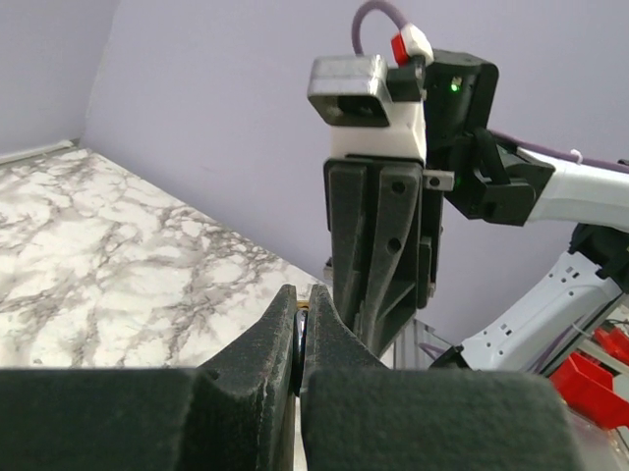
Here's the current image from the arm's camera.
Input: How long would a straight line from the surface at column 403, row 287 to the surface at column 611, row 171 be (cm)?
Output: The direct distance between the surface at column 403, row 287 and the surface at column 611, row 171 works out to 28.9 centimeters.
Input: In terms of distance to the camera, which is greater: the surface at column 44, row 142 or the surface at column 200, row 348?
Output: When the surface at column 44, row 142 and the surface at column 200, row 348 are compared by camera distance, the farther is the surface at column 44, row 142.
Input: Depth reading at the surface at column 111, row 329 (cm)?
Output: The range from the camera to the surface at column 111, row 329 is 51.4 centimeters.
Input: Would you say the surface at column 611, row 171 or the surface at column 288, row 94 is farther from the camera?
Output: In terms of distance to the camera, between the surface at column 611, row 171 and the surface at column 288, row 94 the larger belongs to the surface at column 288, row 94.
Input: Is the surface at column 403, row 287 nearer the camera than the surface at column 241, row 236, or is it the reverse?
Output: Looking at the surface at column 403, row 287 and the surface at column 241, row 236, the camera sits closer to the surface at column 403, row 287.
